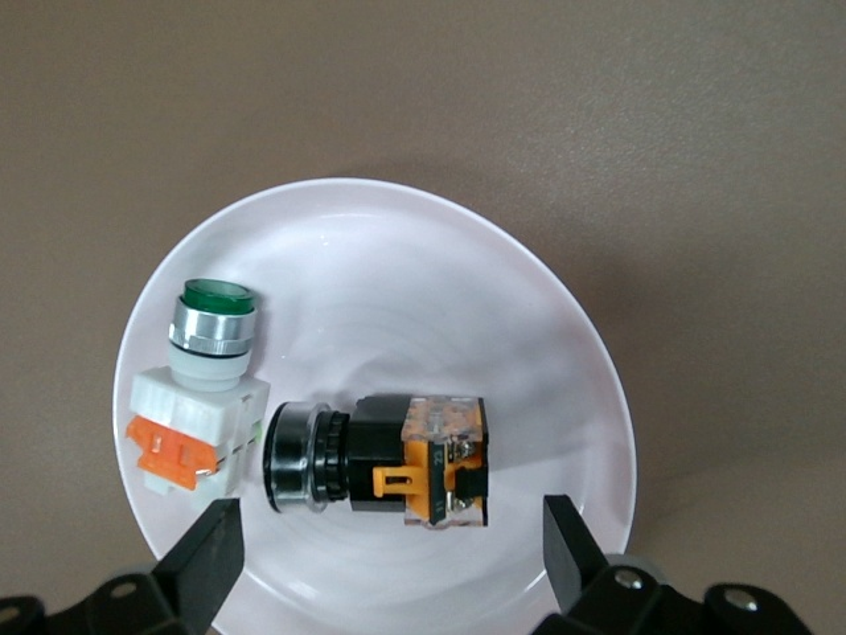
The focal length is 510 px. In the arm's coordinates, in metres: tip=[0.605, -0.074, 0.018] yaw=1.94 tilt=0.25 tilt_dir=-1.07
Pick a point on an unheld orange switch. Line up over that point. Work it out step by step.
Unheld orange switch: pixel (377, 459)
Spot straight below the gripper: (392, 505)
Error right in the picture ≈ -0.001 m
Error up in the picture ≈ 0.021 m
Picture right, in the arm's axes = (cos(yaw), sin(yaw)) = (cos(1.94), sin(1.94)) = (-0.361, 0.933)
Picture up, in the arm's axes = (-sin(yaw), cos(yaw)) = (-0.933, -0.361)
Move = error right × picture right + error up × picture up = -0.001 × (-0.361, 0.933) + 0.021 × (-0.933, -0.361) = (-0.019, -0.009) m
Target = tip + move = (0.605, -0.074) + (-0.019, -0.009) = (0.586, -0.083) m
Length of the move = √((-0.019)² + (-0.009)²) = 0.021 m
Lined up already (within 0.02 m)? 0.021 ≥ 0.02, so no
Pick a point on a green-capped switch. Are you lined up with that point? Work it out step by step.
Green-capped switch: pixel (200, 385)
Spot straight below the gripper: (392, 505)
Error right in the picture ≈ -0.066 m
Error up in the picture ≈ 0.036 m
Picture right, in the arm's axes = (cos(yaw), sin(yaw)) = (cos(1.94), sin(1.94)) = (-0.361, 0.933)
Picture up, in the arm's axes = (-sin(yaw), cos(yaw)) = (-0.933, -0.361)
Move = error right × picture right + error up × picture up = -0.066 × (-0.361, 0.933) + 0.036 × (-0.933, -0.361) = (-0.010, -0.075) m
Target = tip + move = (0.605, -0.074) + (-0.010, -0.075) = (0.595, -0.149) m
Length of the move = √((-0.010)² + (-0.075)²) = 0.076 m
Lined up (within 0.02 m)? 0.076 ≥ 0.02, so no
